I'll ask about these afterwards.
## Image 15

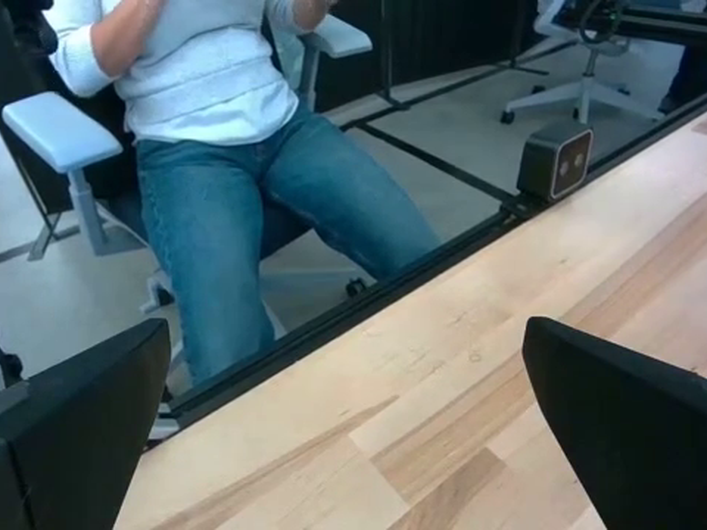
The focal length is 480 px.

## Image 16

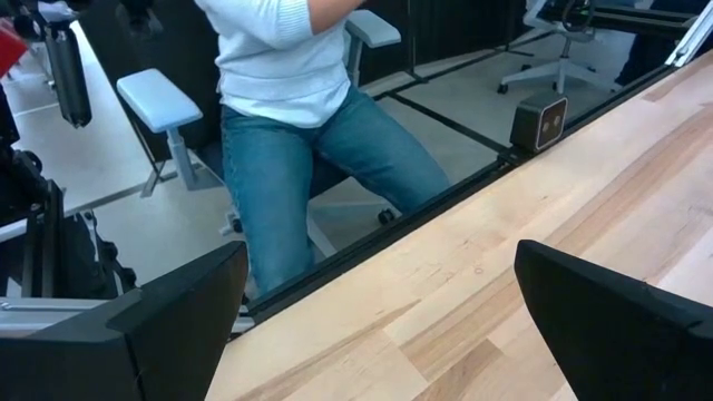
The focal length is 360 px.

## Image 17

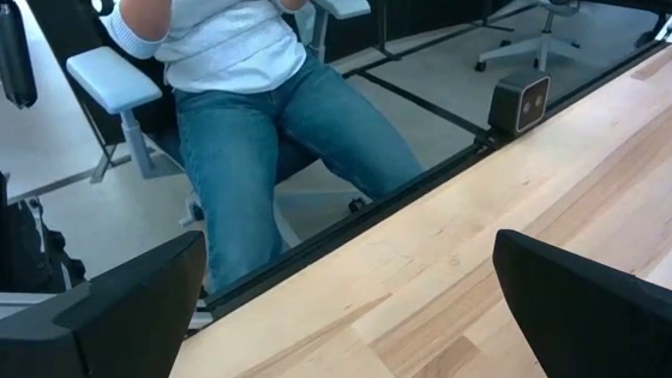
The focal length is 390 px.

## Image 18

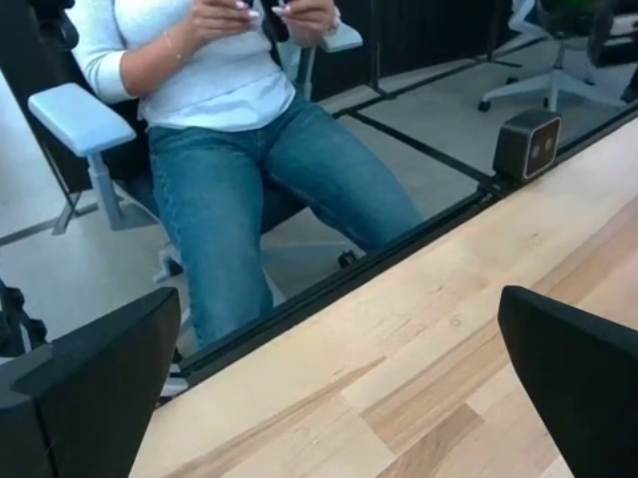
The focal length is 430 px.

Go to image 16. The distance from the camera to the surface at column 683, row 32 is 52.7 cm.
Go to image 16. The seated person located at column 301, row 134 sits 63.7 cm from the camera.
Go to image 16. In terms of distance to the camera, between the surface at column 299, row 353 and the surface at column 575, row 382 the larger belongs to the surface at column 299, row 353.
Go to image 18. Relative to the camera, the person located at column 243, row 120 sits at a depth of 66.1 cm.
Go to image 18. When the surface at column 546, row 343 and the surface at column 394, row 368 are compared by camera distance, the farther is the surface at column 394, row 368.
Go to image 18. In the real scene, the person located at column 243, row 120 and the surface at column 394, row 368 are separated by 51.5 cm, point to point.
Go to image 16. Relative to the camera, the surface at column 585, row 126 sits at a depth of 39.7 cm.
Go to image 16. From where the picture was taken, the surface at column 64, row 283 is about 29.1 cm away.
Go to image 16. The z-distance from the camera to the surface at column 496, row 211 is 30.8 cm.
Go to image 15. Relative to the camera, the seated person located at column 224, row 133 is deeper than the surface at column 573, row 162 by 27.7 cm.
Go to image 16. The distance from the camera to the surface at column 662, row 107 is 41.3 cm.
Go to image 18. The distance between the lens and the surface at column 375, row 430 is 21.6 cm.
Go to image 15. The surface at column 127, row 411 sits 8.4 cm from the camera.
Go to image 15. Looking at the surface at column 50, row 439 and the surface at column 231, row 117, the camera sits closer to the surface at column 50, row 439.
